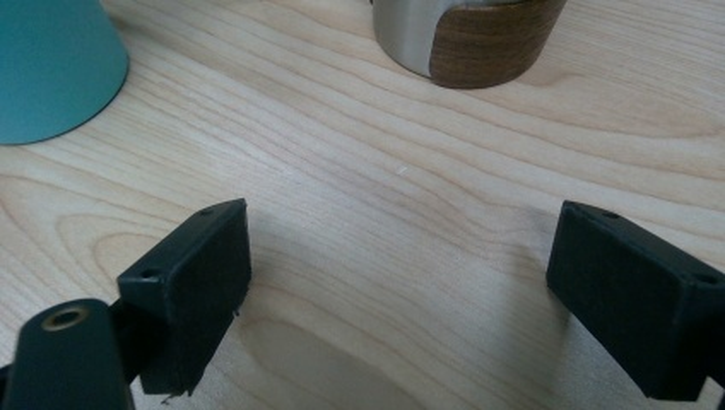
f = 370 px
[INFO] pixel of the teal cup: 52,69
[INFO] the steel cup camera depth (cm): 11.3
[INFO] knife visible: No.
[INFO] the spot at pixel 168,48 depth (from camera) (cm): 14.3
